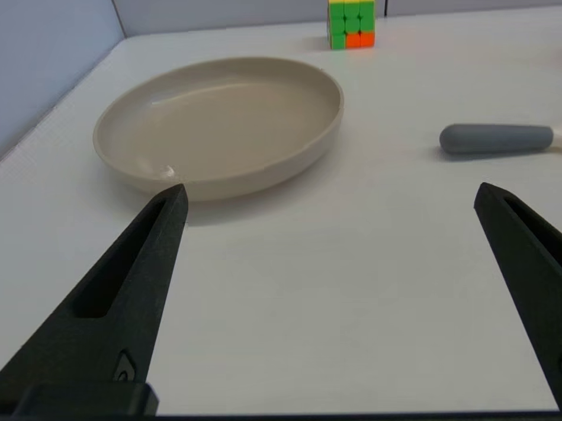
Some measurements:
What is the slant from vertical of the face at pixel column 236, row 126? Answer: 88°
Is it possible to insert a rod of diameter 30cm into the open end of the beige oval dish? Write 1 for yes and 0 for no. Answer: 0
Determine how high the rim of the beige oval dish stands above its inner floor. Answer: 3cm
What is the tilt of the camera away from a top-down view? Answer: 48°
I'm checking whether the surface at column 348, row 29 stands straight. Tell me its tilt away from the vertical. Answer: 1°
